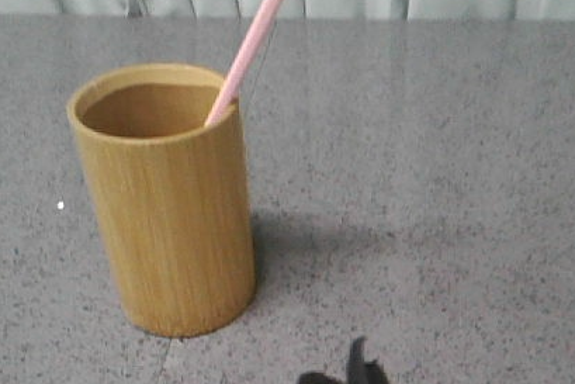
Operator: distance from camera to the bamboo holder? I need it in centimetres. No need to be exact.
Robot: 32cm
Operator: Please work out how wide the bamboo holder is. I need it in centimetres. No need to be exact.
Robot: 8cm
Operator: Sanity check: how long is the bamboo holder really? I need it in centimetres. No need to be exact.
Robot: 15cm
